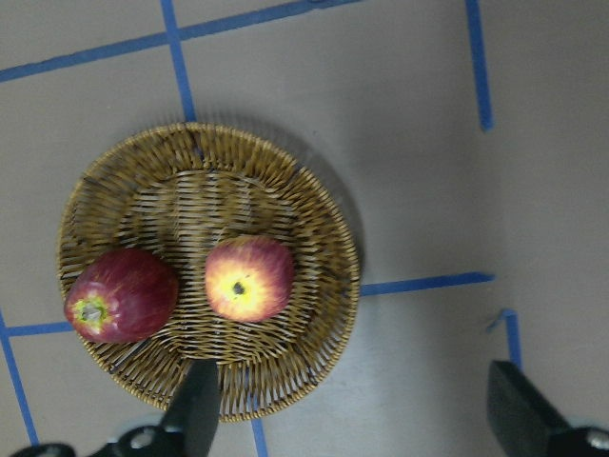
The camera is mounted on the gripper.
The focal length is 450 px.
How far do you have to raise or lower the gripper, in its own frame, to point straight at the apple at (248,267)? down: 2.3 cm
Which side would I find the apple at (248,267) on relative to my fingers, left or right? left
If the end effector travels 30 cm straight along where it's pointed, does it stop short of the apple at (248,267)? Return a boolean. false
